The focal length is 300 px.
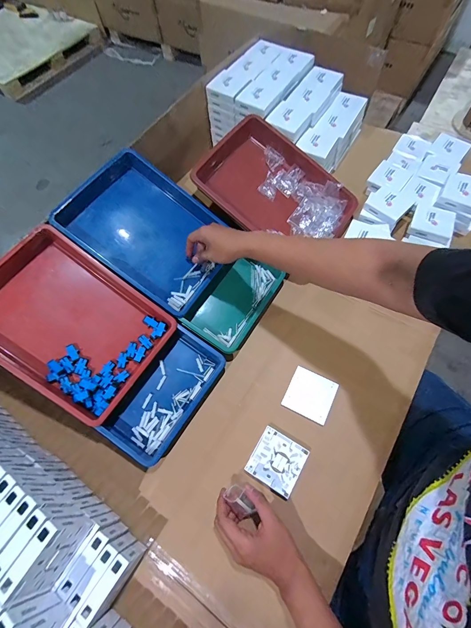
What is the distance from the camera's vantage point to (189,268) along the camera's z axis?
2.209ft

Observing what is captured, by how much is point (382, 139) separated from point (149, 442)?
1092 mm

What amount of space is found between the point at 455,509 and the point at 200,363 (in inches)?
17.43

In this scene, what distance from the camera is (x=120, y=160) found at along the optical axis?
647mm

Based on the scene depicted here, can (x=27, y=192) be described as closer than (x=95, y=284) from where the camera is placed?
No

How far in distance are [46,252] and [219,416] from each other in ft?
1.494

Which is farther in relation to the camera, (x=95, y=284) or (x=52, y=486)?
(x=95, y=284)

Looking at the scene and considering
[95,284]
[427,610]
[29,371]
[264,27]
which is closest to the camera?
[427,610]

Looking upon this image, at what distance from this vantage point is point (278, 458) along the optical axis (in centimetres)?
54.9

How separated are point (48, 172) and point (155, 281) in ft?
6.433

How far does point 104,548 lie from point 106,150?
8.724 ft

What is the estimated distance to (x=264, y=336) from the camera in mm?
648

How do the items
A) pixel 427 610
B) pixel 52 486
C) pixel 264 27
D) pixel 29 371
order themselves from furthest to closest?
pixel 264 27
pixel 29 371
pixel 52 486
pixel 427 610

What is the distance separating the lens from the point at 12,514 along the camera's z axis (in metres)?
0.387

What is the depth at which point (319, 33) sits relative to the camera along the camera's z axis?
44.24 inches

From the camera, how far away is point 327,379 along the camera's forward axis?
0.605m

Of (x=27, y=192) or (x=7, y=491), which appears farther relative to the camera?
(x=27, y=192)

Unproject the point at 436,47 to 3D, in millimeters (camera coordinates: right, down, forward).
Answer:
(1192, -1583, 1811)

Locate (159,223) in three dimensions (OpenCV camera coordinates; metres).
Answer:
(-0.169, -0.203, 0.679)

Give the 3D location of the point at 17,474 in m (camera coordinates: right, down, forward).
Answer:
(-0.304, 0.224, 0.425)

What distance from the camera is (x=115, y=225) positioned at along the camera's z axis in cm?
64.0

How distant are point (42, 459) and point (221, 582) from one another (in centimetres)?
35.8

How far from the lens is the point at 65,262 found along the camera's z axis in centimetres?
58.4
